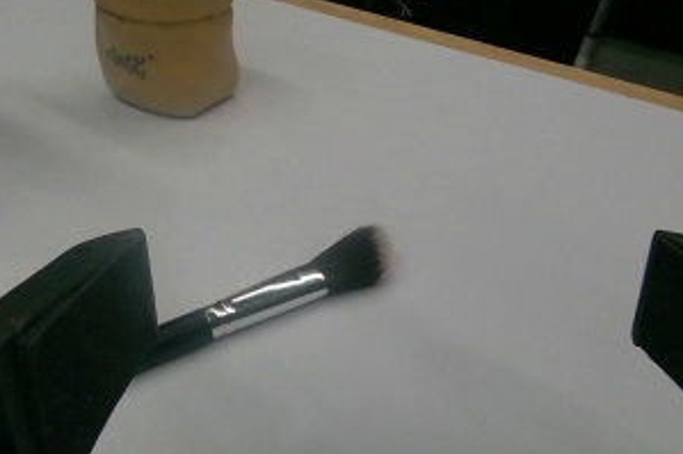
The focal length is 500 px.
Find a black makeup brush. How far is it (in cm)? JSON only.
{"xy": [348, 268], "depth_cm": 19.4}
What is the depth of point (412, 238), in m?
0.230
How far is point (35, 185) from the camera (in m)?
0.242
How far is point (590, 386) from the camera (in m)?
0.174
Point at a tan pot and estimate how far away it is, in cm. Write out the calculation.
Pixel: (165, 49)
Edge pixels: (96, 39), (228, 30)
Size in pixels = sqrt((228 - 96)^2 + (39 - 30)^2) = 132 px
True size ≈ 7.7 cm
Depth = focal length * true size / size in pixels = 500 * 7.7 / 132 = 29.2 cm
